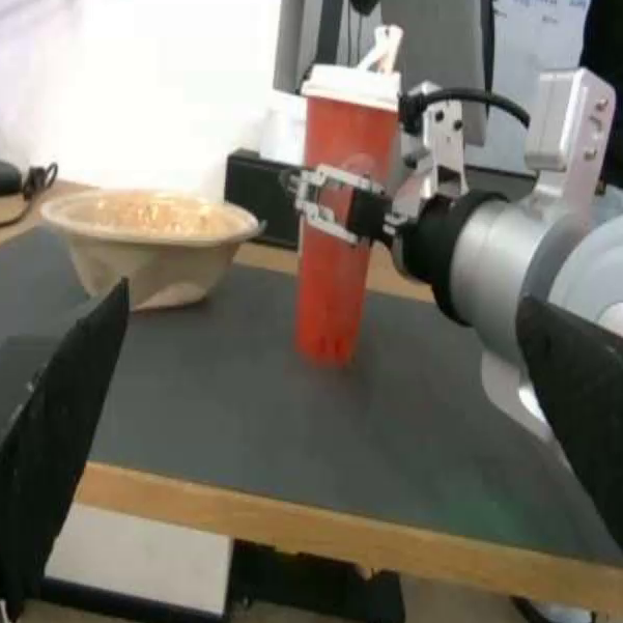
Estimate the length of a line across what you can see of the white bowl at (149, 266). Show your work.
Physical span ≈ 12.8 cm
Endpoints: (149, 308), (151, 191)
Span in pixels = √((151 − 149)² + (308 − 191)²) = 117 px
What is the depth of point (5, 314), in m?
0.440
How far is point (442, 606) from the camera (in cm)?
139.6
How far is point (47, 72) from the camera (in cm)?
92.9
